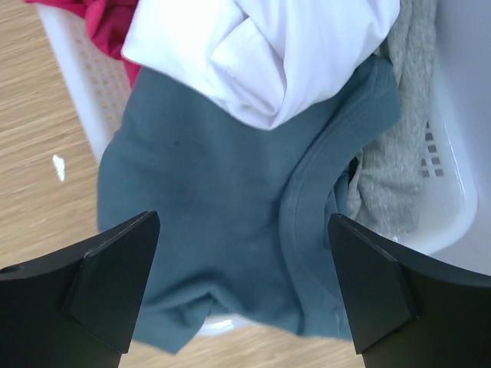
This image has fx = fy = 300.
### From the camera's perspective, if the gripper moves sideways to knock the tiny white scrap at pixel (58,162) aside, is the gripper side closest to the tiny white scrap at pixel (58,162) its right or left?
left

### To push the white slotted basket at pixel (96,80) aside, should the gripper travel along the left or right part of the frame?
left

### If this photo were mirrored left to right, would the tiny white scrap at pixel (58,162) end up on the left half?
no

